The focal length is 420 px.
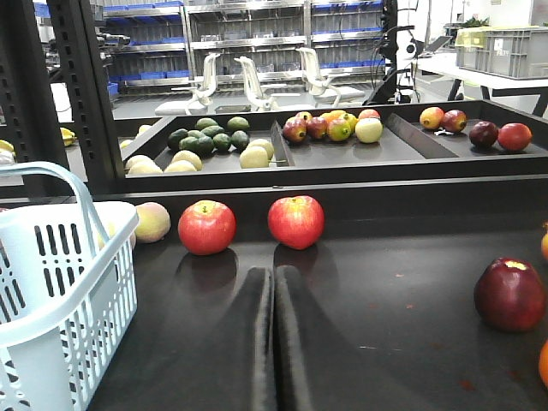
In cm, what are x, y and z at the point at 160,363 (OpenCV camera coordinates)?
(-13.0, 19.9, 49.8)

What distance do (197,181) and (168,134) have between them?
22.87 inches

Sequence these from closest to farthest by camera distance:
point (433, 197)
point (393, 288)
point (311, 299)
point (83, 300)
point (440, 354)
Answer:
point (311, 299) → point (83, 300) → point (440, 354) → point (393, 288) → point (433, 197)

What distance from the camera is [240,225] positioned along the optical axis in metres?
0.84

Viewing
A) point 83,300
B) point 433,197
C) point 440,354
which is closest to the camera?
point 83,300

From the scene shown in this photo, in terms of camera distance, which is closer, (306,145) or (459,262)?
(459,262)

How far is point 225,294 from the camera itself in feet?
2.05

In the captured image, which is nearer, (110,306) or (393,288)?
(110,306)

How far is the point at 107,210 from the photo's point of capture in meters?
0.57

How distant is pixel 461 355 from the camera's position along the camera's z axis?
1.570 ft

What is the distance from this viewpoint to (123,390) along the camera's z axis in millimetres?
464

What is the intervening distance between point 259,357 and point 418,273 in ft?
2.03

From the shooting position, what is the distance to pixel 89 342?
432mm

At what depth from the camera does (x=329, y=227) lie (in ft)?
2.67

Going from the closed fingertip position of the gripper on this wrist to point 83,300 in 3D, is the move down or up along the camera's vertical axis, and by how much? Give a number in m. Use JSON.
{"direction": "down", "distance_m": 0.067}

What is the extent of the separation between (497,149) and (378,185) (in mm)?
578

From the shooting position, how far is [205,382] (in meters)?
0.07

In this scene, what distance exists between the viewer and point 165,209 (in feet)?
2.73

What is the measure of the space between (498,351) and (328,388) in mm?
508

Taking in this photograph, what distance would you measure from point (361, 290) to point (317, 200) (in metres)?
0.25

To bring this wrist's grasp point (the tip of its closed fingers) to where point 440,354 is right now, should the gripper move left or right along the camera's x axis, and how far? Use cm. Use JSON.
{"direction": "right", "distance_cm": 19.0}

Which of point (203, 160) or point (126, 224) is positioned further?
point (203, 160)

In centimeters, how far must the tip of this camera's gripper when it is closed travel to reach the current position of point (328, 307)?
47.9

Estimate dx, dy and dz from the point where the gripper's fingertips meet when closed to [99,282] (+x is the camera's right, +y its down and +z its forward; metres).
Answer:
(-0.182, 0.065, 0.331)

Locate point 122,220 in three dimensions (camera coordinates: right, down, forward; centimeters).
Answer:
(-18.1, 3.3, 51.7)

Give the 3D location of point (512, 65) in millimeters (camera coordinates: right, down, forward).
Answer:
(1102, -586, 1956)

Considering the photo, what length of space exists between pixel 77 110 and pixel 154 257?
0.32 metres
